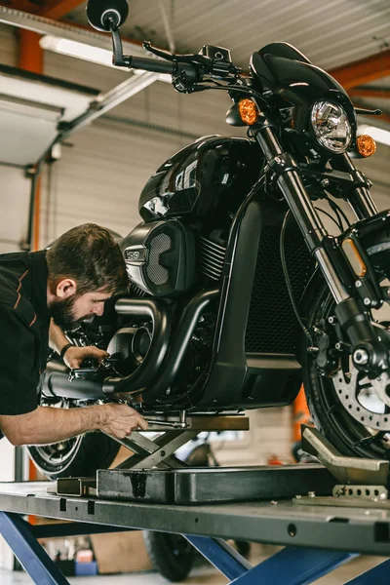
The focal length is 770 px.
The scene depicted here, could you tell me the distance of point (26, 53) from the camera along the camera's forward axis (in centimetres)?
812

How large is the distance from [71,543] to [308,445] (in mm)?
4665

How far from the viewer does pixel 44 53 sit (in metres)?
8.48

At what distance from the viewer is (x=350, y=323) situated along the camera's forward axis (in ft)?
6.98

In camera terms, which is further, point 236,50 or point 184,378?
point 236,50

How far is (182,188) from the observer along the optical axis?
2.78 m

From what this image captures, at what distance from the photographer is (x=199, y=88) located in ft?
8.60

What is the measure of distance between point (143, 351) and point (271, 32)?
22.5 ft

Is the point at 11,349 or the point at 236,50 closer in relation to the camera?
the point at 11,349

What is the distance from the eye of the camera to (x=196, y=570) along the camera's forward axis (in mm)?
6609

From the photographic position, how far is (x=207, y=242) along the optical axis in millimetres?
2785

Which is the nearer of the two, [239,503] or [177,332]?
[239,503]

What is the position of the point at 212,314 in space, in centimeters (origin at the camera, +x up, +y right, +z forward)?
(-8, 6, 269)

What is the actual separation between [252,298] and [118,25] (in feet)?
3.29

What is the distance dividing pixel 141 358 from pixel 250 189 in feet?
2.41

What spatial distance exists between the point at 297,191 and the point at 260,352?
2.04ft

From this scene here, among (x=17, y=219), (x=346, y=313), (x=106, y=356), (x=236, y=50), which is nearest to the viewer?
(x=346, y=313)

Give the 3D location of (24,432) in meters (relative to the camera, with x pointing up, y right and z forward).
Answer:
(-0.44, -0.53, 2.38)

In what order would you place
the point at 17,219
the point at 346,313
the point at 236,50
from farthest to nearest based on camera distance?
the point at 236,50 > the point at 17,219 > the point at 346,313

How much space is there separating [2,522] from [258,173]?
5.32 feet

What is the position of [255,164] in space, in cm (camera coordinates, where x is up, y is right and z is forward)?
(47, 22, 278)

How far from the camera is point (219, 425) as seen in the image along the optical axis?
289 cm

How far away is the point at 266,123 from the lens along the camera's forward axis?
100.0 inches
